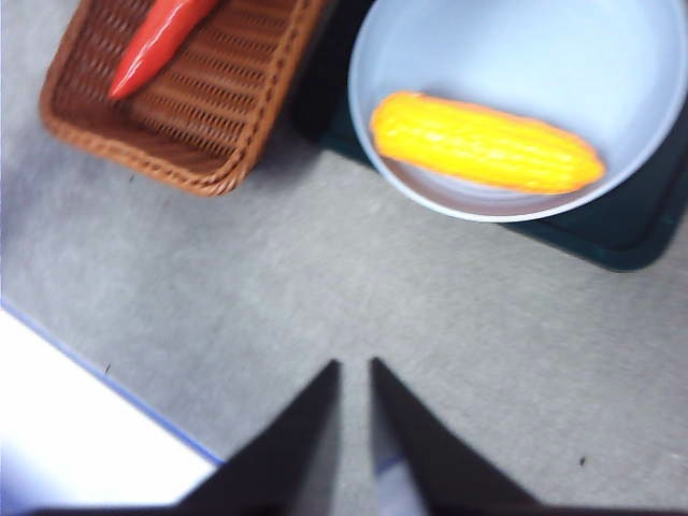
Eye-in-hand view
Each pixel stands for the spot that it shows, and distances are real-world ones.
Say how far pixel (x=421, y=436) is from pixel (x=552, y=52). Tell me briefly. Close to 314 mm.
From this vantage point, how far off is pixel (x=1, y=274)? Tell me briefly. Depth: 435 mm.
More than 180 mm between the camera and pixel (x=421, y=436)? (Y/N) N
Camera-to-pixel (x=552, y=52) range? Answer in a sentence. I'd say 320 mm.
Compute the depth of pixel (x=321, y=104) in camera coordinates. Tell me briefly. Maybe 363 mm.
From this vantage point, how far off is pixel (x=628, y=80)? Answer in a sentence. Its depth is about 302 mm.
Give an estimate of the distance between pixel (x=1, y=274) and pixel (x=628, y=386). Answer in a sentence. It's about 501 mm.
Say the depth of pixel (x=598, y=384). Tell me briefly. Approximately 287 mm.
